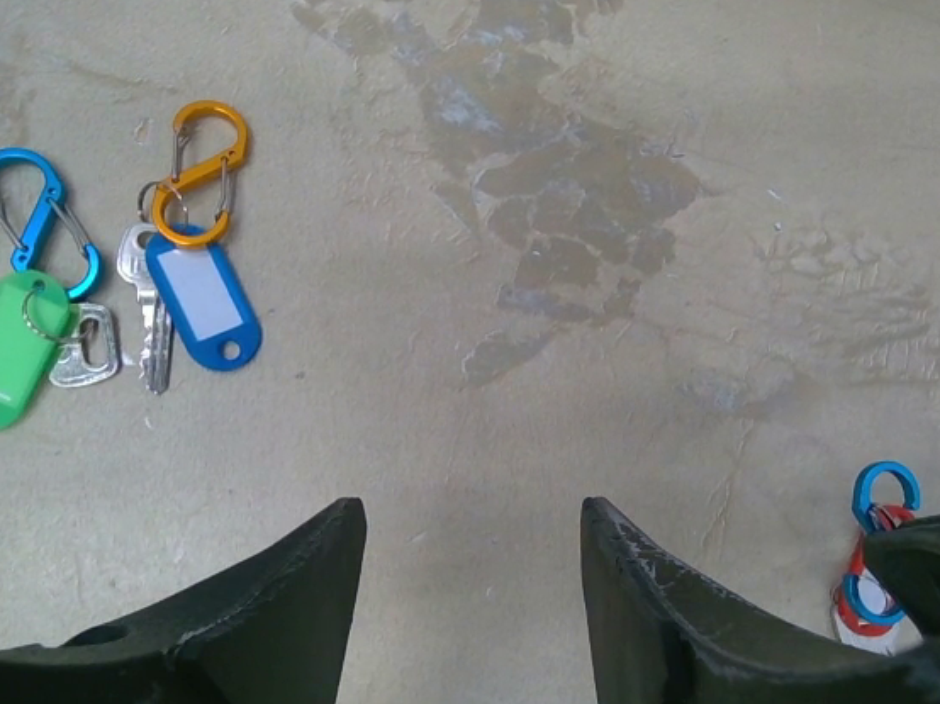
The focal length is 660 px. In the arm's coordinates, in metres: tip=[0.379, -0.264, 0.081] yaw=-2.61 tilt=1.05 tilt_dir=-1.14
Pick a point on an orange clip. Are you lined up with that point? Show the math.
Orange clip: pixel (229, 160)
Going straight down, the gripper lands at: (444, 523)
Gap right in the image: about -0.071 m
Gap up in the image: about 0.114 m
Image right, in the arm's axes = (cos(yaw), sin(yaw)) = (cos(-2.61), sin(-2.61)) = (-0.862, -0.507)
Image up, in the arm's axes = (-sin(yaw), cos(yaw)) = (0.507, -0.862)
Move = gap right * image right + gap up * image up = -0.071 * (-0.862, -0.507) + 0.114 * (0.507, -0.862) = (0.119, -0.062) m
New position = tip + move = (0.379, -0.264) + (0.119, -0.062) = (0.498, -0.326) m
Distance to move = sqrt(0.119^2 + (-0.062)^2) = 0.134 m
Lined up (within 0.02 m)? 0.134 >= 0.02, so no
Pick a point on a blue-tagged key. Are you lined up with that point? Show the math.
Blue-tagged key: pixel (199, 287)
Going straight down, the gripper lands at: (444, 523)
Gap right in the image: about -0.078 m
Gap up in the image: about 0.071 m
Image right, in the arm's axes = (cos(yaw), sin(yaw)) = (cos(-2.61), sin(-2.61)) = (-0.862, -0.507)
Image up, in the arm's axes = (-sin(yaw), cos(yaw)) = (0.507, -0.862)
Move = gap right * image right + gap up * image up = -0.078 * (-0.862, -0.507) + 0.071 * (0.507, -0.862) = (0.103, -0.022) m
New position = tip + move = (0.379, -0.264) + (0.103, -0.022) = (0.482, -0.286) m
Distance to move = sqrt(0.103^2 + (-0.022)^2) = 0.105 m
Lined up (within 0.02 m)? 0.105 >= 0.02, so no
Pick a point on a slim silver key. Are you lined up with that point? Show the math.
Slim silver key: pixel (131, 250)
Going straight down, the gripper lands at: (444, 523)
Gap right in the image: about -0.099 m
Gap up in the image: about 0.082 m
Image right, in the arm's axes = (cos(yaw), sin(yaw)) = (cos(-2.61), sin(-2.61)) = (-0.862, -0.507)
Image up, in the arm's axes = (-sin(yaw), cos(yaw)) = (0.507, -0.862)
Move = gap right * image right + gap up * image up = -0.099 * (-0.862, -0.507) + 0.082 * (0.507, -0.862) = (0.127, -0.020) m
New position = tip + move = (0.379, -0.264) + (0.127, -0.020) = (0.506, -0.284) m
Distance to move = sqrt(0.127^2 + (-0.020)^2) = 0.129 m
Lined up (within 0.02 m)? 0.129 >= 0.02, so no
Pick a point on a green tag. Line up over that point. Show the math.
Green tag: pixel (2, 363)
Going straight down, the gripper lands at: (444, 523)
Gap right in the image: about -0.128 m
Gap up in the image: about 0.044 m
Image right, in the arm's axes = (cos(yaw), sin(yaw)) = (cos(-2.61), sin(-2.61)) = (-0.862, -0.507)
Image up, in the arm's axes = (-sin(yaw), cos(yaw)) = (0.507, -0.862)
Move = gap right * image right + gap up * image up = -0.128 * (-0.862, -0.507) + 0.044 * (0.507, -0.862) = (0.133, 0.027) m
New position = tip + move = (0.379, -0.264) + (0.133, 0.027) = (0.512, -0.237) m
Distance to move = sqrt(0.133^2 + 0.027^2) = 0.136 m
Lined up already (within 0.02 m)? 0.136 >= 0.02, so no
